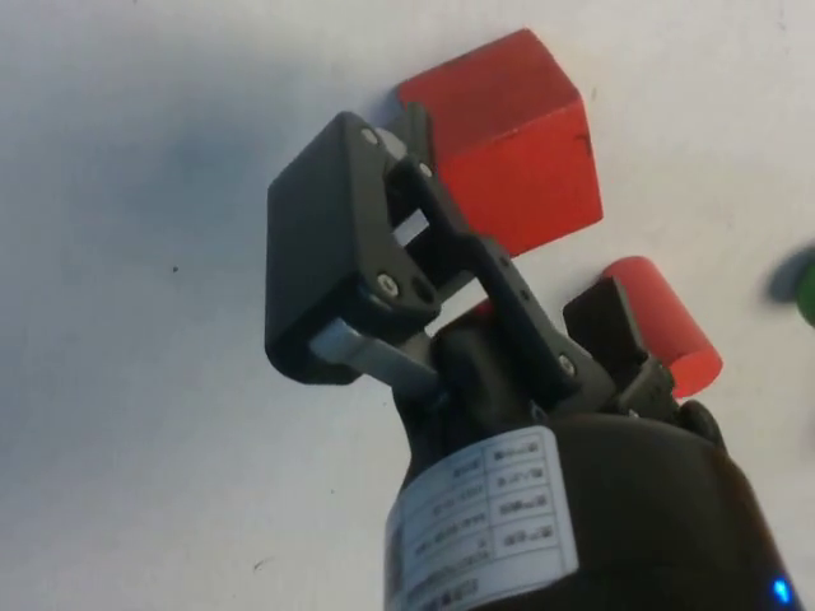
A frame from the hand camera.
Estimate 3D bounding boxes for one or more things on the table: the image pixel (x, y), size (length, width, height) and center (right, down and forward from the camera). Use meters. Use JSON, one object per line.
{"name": "red cube", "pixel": [513, 150], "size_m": [0.049, 0.046, 0.051], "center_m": [0.031, -0.054, 0.264]}

